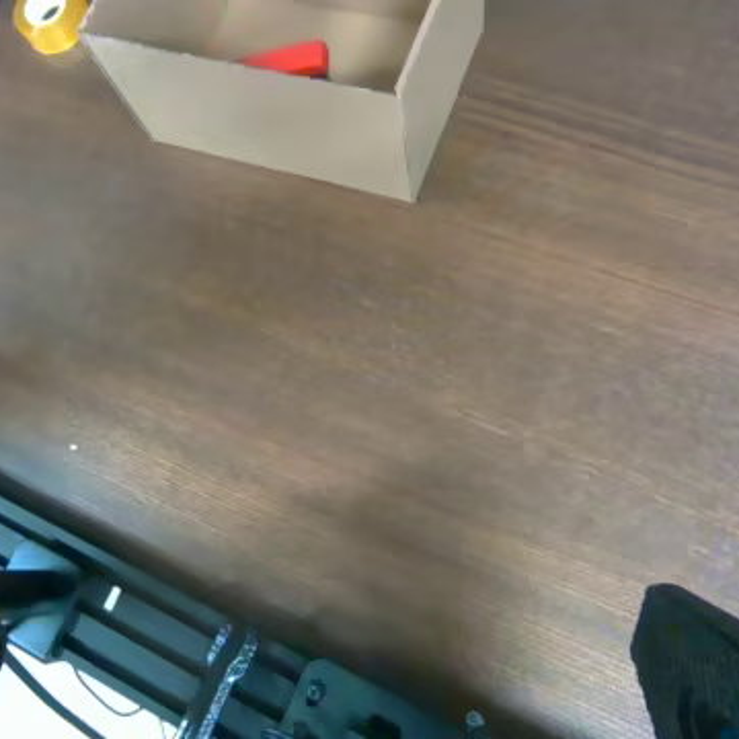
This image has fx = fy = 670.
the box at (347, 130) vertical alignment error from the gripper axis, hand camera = up 38 mm
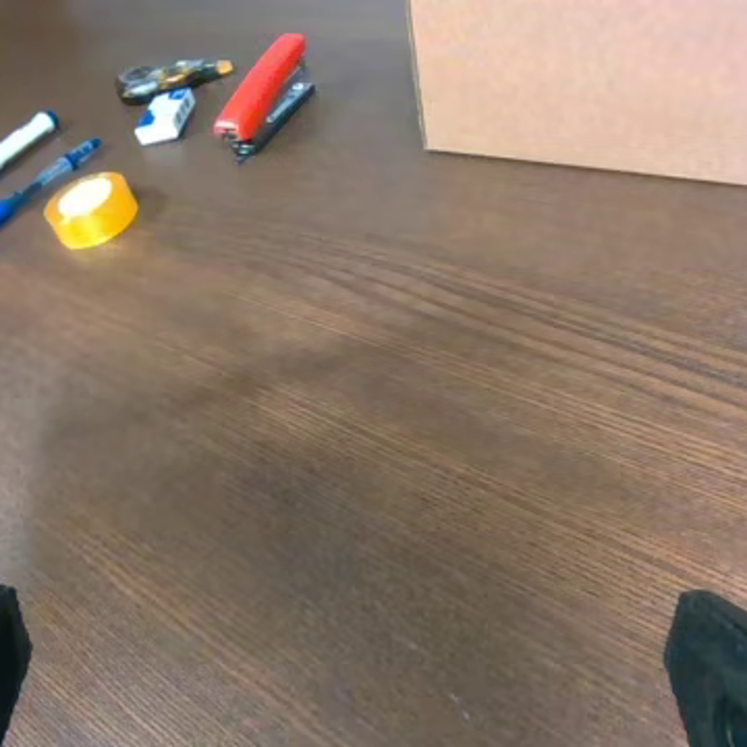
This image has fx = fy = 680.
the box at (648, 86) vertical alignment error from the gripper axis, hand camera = up 62 mm
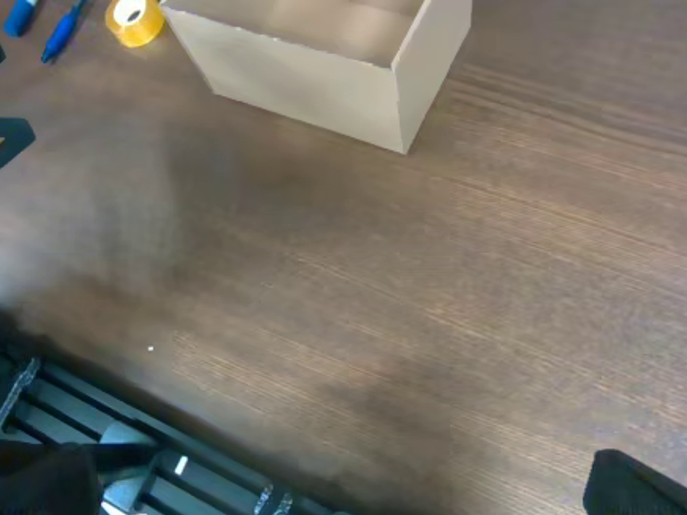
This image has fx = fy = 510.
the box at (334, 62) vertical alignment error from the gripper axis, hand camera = up 63 mm
